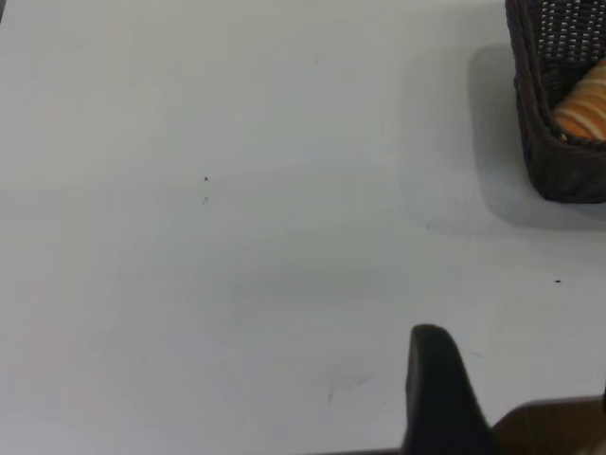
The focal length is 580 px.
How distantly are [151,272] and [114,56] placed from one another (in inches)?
9.17

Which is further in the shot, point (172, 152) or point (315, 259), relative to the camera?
point (172, 152)

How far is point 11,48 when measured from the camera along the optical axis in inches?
22.30

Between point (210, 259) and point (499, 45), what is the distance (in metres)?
0.341

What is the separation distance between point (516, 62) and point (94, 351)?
15.08 inches

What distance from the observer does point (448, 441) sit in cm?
8.4

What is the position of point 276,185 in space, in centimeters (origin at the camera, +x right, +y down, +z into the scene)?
(-2.8, -4.2, 49.3)

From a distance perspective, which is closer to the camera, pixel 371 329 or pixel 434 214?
pixel 371 329

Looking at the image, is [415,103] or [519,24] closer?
[519,24]

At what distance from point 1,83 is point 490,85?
455 mm

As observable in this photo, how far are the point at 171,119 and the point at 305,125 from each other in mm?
121

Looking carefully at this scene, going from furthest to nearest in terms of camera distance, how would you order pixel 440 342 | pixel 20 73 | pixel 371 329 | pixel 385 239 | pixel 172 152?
1. pixel 20 73
2. pixel 172 152
3. pixel 385 239
4. pixel 371 329
5. pixel 440 342

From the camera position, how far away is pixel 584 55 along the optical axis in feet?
1.722

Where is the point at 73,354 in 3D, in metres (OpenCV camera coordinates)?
(-0.174, 0.088, 0.431)

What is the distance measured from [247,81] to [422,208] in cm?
20.4

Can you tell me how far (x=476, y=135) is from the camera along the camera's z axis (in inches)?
20.19

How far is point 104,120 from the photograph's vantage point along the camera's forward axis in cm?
52.6

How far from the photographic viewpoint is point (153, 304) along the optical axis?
17.58 inches

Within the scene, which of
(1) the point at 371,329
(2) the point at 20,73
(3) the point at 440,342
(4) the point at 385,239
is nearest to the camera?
(3) the point at 440,342

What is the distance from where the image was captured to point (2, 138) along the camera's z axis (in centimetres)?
51.9

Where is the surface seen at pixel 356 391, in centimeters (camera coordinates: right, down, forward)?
(3.4, 11.2, 41.5)

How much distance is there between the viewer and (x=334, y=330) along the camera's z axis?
1.426 ft

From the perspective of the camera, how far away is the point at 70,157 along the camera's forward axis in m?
0.509
